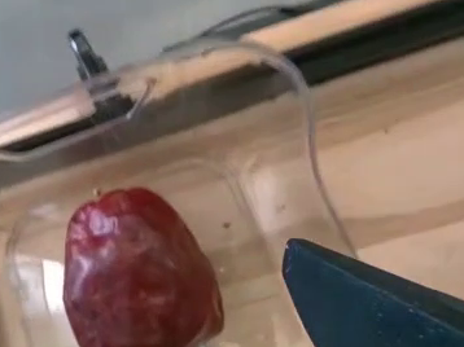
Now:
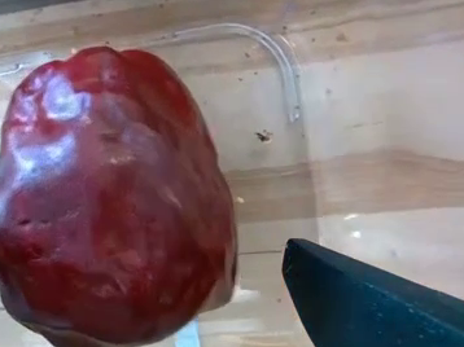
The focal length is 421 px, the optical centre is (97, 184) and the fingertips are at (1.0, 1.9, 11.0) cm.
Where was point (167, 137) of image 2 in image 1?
[163, 233]
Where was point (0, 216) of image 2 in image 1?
[78, 294]
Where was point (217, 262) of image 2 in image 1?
[206, 298]
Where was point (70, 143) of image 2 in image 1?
[111, 245]
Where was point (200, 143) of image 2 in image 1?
[183, 233]
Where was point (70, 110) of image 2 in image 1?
[107, 228]
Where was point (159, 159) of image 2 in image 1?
[161, 245]
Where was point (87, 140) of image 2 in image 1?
[120, 242]
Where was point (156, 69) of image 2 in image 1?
[150, 197]
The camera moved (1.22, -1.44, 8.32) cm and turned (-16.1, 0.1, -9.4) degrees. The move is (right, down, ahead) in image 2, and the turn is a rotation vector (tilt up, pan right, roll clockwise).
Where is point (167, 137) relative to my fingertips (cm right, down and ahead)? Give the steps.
Same point in image 1: (163, 233)
Lens distortion: small
Without the rotation = (163, 233) rotated by (16.1, -0.1, 9.4) degrees = (163, 125)
Disparity in y = 125 - 137 = -12 px
Pixels from centre = 125 - 184 = -59 px
Depth = (focal length × move down - pixels from centre × move ahead) / disparity = (421 × (-1.44) - (-59) × 8.32) / (-12) = (-606.24 - (-490.88)) / (-12) = -115.36 / (-12) = 9.6 cm
Right of the camera = (x - centre x) × depth / focal length = (167 - 97) × 9.6 / 421 = 1.6 cm
Down from the camera = (y - centre y) × depth / focal length = (137 - 184) × 9.6 / 421 = -1.1 cm
Offset = (right, down, depth) - fingertips = (1.6, -1.1, 9.6) - (1.0, 1.9, 11.0) = (0.6, -3.0, -1.4) cm
Is that point where the fingertips would close? no
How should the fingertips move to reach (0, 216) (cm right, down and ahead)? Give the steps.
Same point in image 1: (78, 294)
Lens distortion: small
Without the rotation = (78, 294) rotated by (16.1, -0.1, 9.4) degrees = (70, 169)
Disparity in x = 70 - 0 = 70 px
Pixels from centre = 70 - 97 = -27 px
Depth = (focal length × move right - pixels from centre × move ahead) / disparity = (421 × 1.22 - (-27) × 8.32) / 70 = (513.62 - (-224.64)) / 70 = 738.26 / 70 = 10.5 cm
Right of the camera = (x - centre x) × depth / focal length = (0 - 97) × 10.5 / 421 = -2.4 cm
Down from the camera = (y - centre y) × depth / focal length = (216 - 184) × 10.5 / 421 = 0.8 cm
Offset = (right, down, depth) - fingertips = (-2.4, 0.8, 10.5) - (1.0, 1.9, 11.0) = (-3.4, -1.1, -0.5) cm
Is that point where the fingertips would close? maybe
